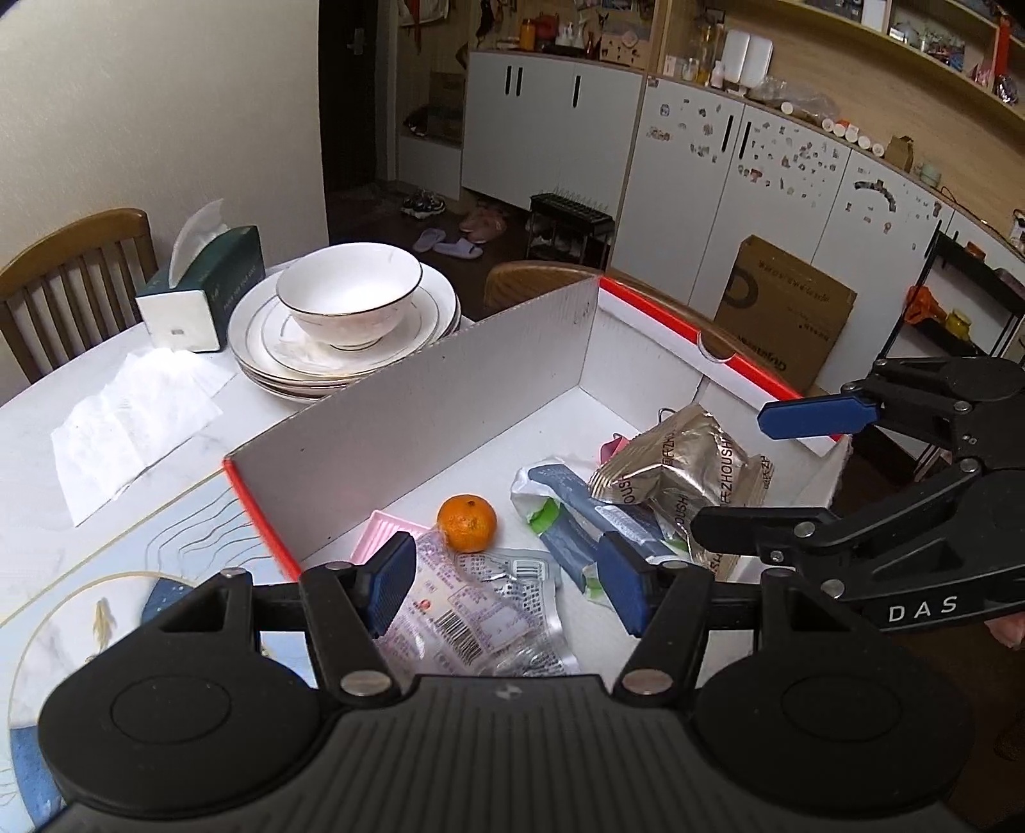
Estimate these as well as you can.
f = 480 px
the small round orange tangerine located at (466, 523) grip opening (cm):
3.7
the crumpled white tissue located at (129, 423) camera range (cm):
33.2
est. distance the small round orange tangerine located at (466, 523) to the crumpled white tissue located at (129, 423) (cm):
32.5
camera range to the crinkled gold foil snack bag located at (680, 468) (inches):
9.4
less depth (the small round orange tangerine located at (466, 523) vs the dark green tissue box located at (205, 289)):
small round orange tangerine
